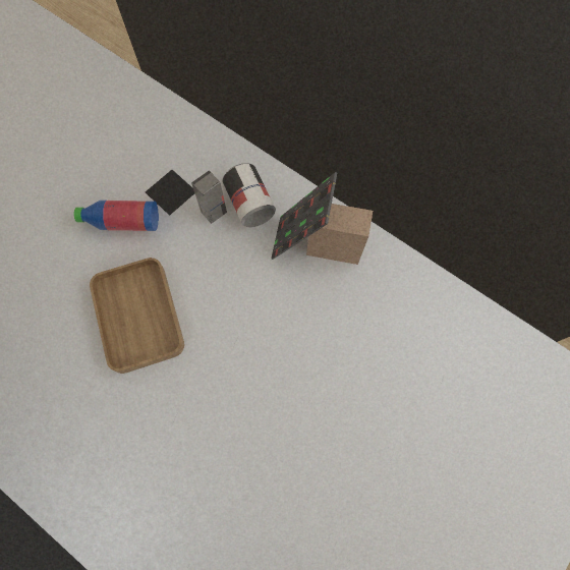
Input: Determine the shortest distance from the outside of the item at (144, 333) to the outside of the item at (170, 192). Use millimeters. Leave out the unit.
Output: 107
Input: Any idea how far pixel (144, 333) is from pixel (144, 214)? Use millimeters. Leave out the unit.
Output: 231
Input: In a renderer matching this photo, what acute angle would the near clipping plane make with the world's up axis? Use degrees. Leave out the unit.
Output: 71
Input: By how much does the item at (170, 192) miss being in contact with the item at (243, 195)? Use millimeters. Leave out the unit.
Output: 64
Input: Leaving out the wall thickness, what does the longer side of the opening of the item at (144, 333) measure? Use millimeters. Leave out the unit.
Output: 190
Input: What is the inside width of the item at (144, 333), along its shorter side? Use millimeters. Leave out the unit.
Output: 131
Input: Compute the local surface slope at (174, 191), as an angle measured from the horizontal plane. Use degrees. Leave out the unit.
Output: 0
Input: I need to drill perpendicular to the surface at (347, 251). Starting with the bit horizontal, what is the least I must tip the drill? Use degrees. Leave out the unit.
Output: 0
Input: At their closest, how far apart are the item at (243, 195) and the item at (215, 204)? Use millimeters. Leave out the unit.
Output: 14
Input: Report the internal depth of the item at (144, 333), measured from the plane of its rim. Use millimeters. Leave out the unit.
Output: 22
